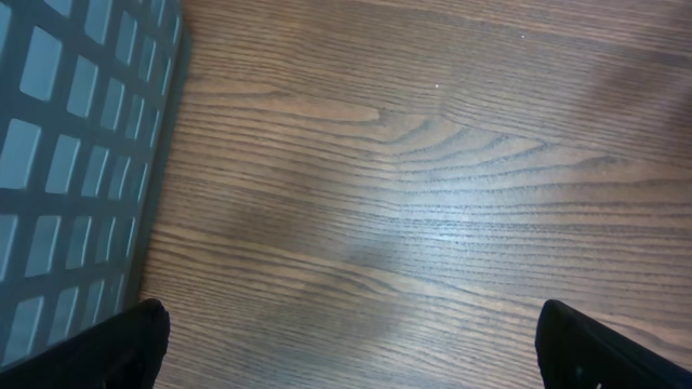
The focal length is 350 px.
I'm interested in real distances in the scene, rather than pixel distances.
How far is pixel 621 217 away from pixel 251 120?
0.984 ft

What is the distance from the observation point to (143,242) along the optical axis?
0.854 ft

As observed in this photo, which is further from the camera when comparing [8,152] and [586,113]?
[586,113]

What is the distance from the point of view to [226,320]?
265 millimetres

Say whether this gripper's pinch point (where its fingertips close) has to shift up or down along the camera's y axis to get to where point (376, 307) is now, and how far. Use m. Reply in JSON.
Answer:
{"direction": "down", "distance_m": 0.051}

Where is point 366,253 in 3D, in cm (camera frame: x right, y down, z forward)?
(1.4, 4.4, 26.9)

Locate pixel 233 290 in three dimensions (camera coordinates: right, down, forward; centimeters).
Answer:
(-8.8, 7.2, 26.7)

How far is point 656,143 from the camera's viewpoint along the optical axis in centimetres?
27.5

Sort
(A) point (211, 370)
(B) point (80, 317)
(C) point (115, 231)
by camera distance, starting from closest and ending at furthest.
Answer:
(B) point (80, 317) < (C) point (115, 231) < (A) point (211, 370)

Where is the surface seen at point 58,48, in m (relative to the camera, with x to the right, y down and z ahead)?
(-0.117, -0.060, 0.140)

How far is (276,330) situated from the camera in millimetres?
264

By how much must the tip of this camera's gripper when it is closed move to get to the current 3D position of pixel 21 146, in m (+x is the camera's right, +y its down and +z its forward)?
(-0.122, -0.052, 0.035)

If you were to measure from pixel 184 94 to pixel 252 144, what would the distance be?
0.232ft

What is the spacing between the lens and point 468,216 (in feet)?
0.890

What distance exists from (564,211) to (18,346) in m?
0.334

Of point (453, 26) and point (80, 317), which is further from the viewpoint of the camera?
point (453, 26)

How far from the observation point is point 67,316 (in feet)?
0.570

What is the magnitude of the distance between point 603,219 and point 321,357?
241 mm

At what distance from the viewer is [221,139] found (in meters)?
0.279

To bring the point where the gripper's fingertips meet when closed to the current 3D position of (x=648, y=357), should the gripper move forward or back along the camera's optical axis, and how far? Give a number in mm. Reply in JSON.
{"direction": "back", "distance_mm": 30}

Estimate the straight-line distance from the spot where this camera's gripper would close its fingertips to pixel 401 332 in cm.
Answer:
18.6

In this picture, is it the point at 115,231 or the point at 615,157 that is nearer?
the point at 115,231

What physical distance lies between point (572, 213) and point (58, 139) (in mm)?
324

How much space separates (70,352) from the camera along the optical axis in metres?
0.065

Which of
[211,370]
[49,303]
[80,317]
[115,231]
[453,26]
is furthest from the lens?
[453,26]

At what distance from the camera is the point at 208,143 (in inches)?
10.98

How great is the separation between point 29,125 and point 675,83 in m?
0.417
